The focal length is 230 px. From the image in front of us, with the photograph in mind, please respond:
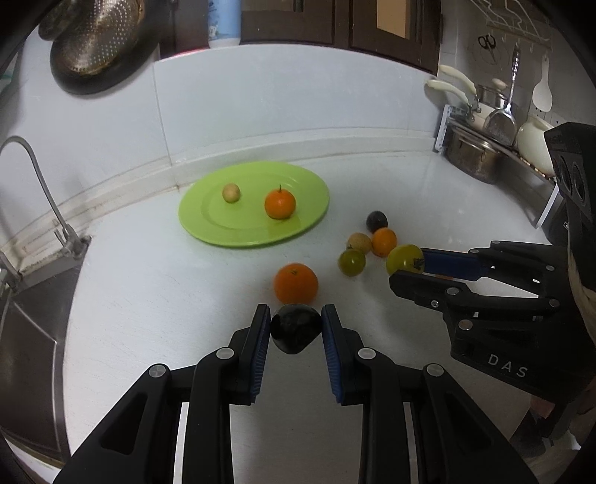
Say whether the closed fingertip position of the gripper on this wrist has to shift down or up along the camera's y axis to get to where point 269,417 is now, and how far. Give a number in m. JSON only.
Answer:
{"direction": "down", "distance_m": 0.089}

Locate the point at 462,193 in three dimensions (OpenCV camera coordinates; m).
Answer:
(0.365, -0.129, 0.390)

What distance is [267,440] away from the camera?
0.125 metres

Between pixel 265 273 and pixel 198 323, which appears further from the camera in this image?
pixel 265 273

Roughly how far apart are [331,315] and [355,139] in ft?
1.540

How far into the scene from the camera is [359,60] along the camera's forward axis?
0.334m

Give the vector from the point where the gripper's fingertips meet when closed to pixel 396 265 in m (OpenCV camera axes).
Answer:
(0.069, -0.026, 0.014)

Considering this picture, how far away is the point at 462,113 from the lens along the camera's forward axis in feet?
1.526

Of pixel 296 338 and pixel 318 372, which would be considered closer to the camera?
pixel 296 338

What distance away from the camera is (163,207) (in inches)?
13.06

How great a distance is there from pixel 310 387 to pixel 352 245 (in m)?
0.153

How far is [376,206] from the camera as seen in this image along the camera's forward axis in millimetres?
331

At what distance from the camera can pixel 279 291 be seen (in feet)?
0.641

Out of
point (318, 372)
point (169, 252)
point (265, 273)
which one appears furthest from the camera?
point (169, 252)

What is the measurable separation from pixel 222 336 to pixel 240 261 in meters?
0.090

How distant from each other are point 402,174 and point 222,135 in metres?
0.365

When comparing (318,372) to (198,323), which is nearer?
(318,372)

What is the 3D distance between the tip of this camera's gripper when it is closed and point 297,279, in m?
0.065

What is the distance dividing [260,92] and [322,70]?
13.0 centimetres

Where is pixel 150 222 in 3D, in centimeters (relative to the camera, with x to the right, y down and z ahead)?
(-22.7, -4.8, 30.6)

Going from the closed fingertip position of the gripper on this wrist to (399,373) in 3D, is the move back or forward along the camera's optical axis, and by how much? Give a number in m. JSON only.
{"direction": "back", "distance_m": 0.063}

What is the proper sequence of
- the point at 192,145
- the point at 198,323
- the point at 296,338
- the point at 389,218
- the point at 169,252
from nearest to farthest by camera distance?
1. the point at 296,338
2. the point at 198,323
3. the point at 169,252
4. the point at 389,218
5. the point at 192,145

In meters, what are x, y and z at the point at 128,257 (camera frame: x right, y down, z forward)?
(-0.228, 0.007, 0.252)

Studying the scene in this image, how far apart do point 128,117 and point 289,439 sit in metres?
0.476

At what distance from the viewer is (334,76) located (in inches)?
13.78

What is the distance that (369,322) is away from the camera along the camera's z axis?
19.7 cm

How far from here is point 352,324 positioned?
7.74 inches
